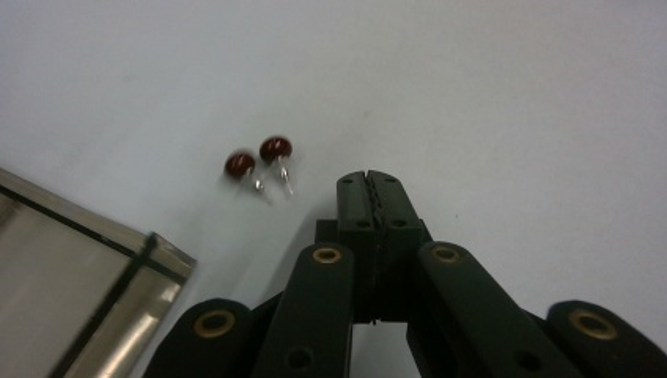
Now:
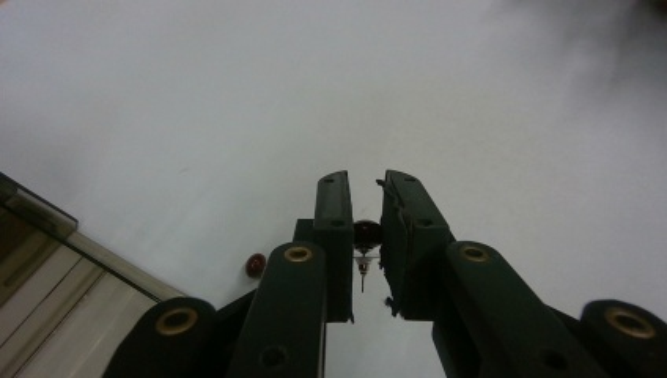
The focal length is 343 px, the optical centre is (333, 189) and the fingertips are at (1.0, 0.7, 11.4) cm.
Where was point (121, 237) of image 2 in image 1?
[44, 162]
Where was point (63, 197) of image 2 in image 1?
out of view
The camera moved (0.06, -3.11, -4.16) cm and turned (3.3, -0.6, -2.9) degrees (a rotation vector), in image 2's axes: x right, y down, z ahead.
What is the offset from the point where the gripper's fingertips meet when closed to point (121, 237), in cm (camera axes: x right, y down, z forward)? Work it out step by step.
In image 1: (44, 162)
Lens distortion: small
Corrected for the turn = (44, 162) rotated by (-3.3, 0.6, 2.9) degrees = (52, 168)
Disparity in x = 52 - 121 = -69 px
Pixels from centre = 52 - 333 = -281 px
Depth = (focal length * move right - pixels from centre * move ahead) / disparity = (343 * 0.06 - (-281) * (-4.16)) / (-69) = (20.58 - 1168.96) / (-69) = -1148.38 / (-69) = 16.6 cm
Right of the camera = (x - centre x) * depth / focal length = (121 - 333) * 16.6 / 343 = -10.3 cm
Down from the camera = (y - centre y) * depth / focal length = (237 - 189) * 16.6 / 343 = 2.3 cm
Offset = (right, down, depth) - fingertips = (-10.3, 2.3, 16.6) - (1.0, 0.7, 11.4) = (-11.3, 1.6, 5.2) cm
Between the fingers? no
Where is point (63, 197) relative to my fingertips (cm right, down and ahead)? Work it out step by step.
In image 1: out of view, so can't triangulate
Estimated depth: about 17.6 cm
Right of the camera = (x - centre x) * depth / focal length = (63 - 333) * 17.6 / 343 = -13.9 cm
Down from the camera = (y - centre y) * depth / focal length = (197 - 189) * 17.6 / 343 = 0.4 cm
Offset = (right, down, depth) - fingertips = (-13.9, 0.4, 17.6) - (1.0, 0.7, 11.4) = (-14.9, -0.3, 6.2) cm
Between the fingers? no
